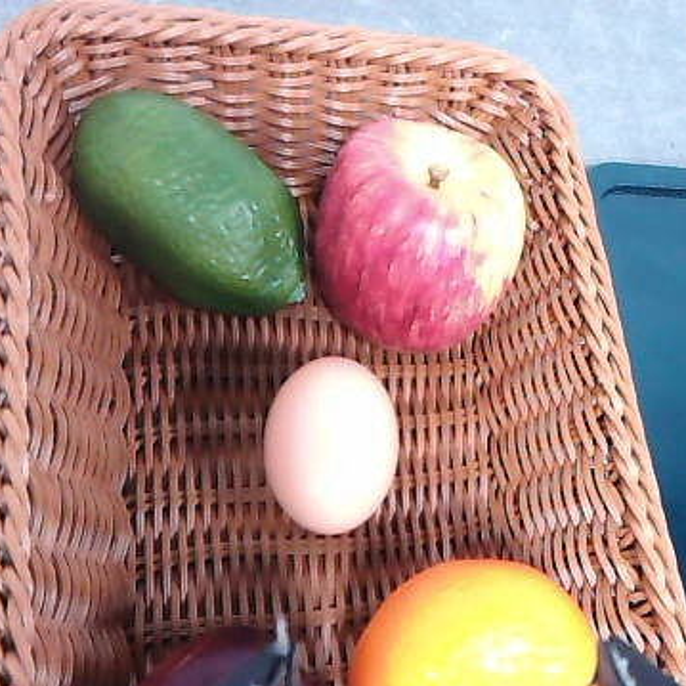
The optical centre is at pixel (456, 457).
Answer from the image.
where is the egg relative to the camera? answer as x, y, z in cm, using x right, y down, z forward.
(-3.9, -0.5, 27.0)
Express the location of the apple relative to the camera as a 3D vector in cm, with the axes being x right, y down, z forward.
(-1.2, -7.0, 27.0)
